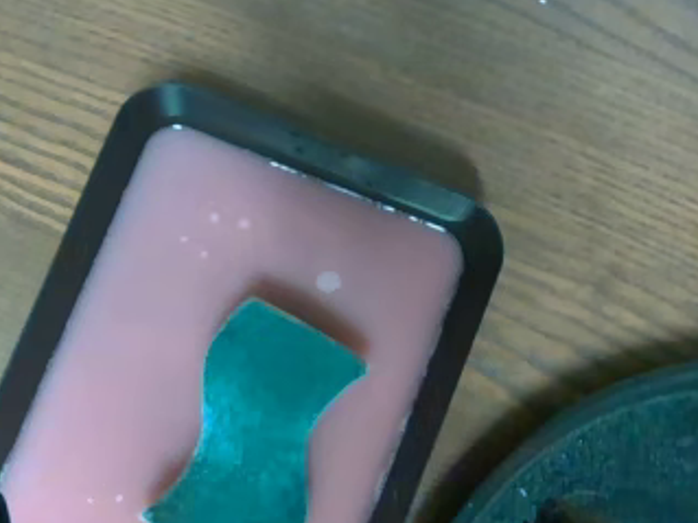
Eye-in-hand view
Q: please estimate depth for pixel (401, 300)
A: About 35.8 centimetres.
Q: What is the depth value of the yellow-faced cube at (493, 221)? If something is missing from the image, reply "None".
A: None
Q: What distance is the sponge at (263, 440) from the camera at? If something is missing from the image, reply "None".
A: About 31.4 centimetres.
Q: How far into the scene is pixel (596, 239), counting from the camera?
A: About 38.0 centimetres.
